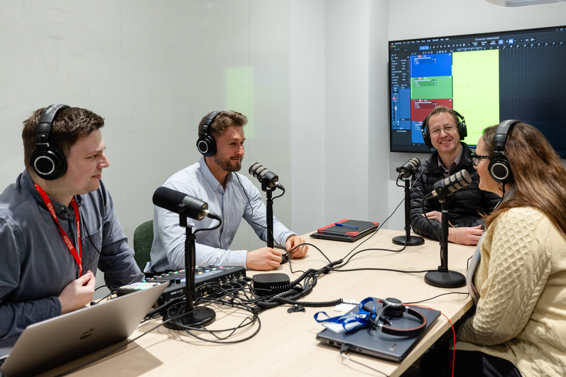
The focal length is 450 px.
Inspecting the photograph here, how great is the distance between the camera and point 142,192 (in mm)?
2734

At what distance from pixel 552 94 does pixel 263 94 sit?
220cm

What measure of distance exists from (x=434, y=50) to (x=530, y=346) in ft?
9.73

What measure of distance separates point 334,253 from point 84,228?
1122mm

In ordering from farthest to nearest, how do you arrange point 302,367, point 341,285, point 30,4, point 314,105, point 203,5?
point 314,105, point 203,5, point 30,4, point 341,285, point 302,367

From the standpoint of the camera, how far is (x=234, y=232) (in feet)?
7.79

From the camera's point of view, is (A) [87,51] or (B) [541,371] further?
(A) [87,51]

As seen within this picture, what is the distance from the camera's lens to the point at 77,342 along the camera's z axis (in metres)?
1.09

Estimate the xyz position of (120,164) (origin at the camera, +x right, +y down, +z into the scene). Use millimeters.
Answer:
(-928, -138, 2564)

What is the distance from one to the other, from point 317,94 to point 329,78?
0.20m

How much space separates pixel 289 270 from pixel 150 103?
1.44 metres

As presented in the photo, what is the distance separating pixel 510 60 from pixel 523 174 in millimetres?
2448

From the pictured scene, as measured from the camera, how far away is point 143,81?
266cm

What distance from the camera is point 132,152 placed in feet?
8.66

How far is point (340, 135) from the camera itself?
13.7 feet

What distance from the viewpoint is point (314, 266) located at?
195 centimetres

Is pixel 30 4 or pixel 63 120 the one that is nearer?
pixel 63 120

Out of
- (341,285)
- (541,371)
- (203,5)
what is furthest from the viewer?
(203,5)

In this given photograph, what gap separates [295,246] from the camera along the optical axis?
6.80ft

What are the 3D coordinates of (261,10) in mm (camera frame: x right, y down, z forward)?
(-174, -1418, 3578)

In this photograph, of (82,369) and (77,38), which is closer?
(82,369)

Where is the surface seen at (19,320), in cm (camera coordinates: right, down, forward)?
(-73, 36, 124)

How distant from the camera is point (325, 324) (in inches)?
49.8
